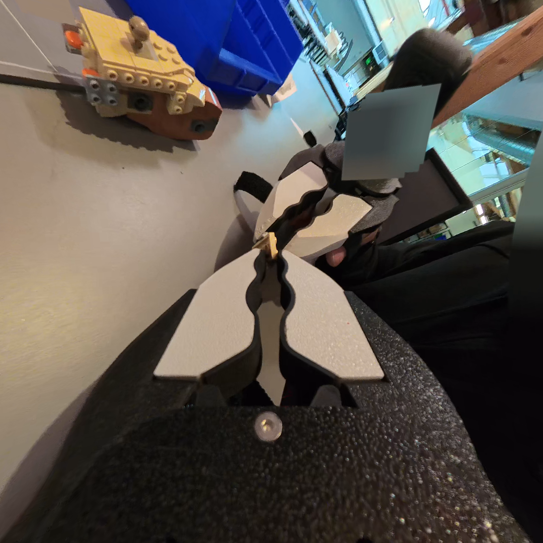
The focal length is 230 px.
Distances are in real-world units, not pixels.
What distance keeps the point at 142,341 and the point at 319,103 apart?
1.89 m

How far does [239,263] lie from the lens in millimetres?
112

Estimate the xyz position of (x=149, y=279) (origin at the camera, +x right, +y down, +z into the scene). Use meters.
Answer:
(-0.074, 0.005, 0.138)

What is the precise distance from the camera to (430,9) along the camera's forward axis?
4010 mm

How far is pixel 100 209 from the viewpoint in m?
0.13

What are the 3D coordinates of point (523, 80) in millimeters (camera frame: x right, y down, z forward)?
(3485, -2640, 3152)

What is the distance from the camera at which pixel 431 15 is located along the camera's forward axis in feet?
13.26

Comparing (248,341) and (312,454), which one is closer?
(312,454)

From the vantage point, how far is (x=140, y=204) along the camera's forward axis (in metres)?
0.15

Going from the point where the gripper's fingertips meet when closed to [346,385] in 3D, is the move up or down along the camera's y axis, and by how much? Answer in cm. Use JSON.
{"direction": "down", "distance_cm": 4.1}

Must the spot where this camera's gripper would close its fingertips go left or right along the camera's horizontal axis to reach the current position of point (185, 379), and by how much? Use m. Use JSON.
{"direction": "left", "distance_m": 0.023}

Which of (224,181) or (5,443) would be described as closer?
(5,443)

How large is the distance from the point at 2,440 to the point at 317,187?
0.21 meters

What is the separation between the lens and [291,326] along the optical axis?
78 mm

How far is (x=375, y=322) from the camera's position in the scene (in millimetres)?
80

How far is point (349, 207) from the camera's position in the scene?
0.578ft

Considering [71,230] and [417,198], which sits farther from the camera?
[417,198]

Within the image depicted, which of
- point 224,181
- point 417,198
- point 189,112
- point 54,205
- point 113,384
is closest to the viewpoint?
point 113,384

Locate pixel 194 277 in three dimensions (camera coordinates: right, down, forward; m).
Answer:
(-0.055, 0.004, 0.163)

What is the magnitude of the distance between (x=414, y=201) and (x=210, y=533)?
930 mm

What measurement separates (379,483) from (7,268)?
14.6 cm

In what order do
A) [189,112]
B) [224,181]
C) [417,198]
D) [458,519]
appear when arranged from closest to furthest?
[458,519], [189,112], [224,181], [417,198]

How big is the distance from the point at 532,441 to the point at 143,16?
48.9cm

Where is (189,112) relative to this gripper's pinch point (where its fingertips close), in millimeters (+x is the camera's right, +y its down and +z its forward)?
(-61, -109, 29)

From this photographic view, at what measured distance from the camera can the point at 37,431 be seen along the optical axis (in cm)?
8.5

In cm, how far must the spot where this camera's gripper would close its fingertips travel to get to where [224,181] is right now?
13.3

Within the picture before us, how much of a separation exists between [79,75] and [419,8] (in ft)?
21.59
